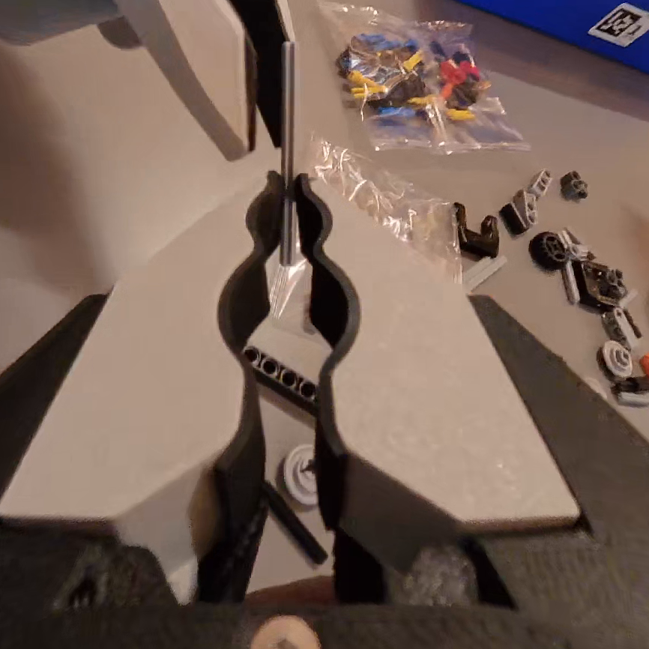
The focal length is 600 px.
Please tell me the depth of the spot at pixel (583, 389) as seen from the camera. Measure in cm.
8.3 cm
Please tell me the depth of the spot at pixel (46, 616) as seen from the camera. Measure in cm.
5.5 cm
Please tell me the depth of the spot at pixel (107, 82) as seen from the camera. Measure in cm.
22.9 cm
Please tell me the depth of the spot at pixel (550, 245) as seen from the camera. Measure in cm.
31.7 cm
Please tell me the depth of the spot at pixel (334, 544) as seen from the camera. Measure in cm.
21.4 cm
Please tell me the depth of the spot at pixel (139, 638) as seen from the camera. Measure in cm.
5.4 cm
